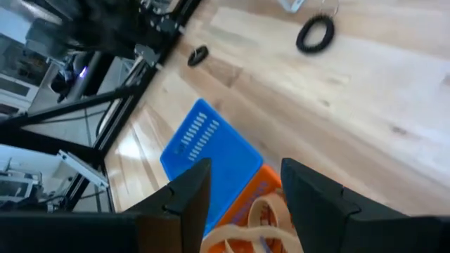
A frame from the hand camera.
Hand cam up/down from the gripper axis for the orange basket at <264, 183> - down
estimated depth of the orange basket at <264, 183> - 23.4 cm
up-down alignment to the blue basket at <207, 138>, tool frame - down by 8.6 cm
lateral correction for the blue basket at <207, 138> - left
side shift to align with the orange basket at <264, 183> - right by 2.9 cm
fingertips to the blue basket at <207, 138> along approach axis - 23.8 cm
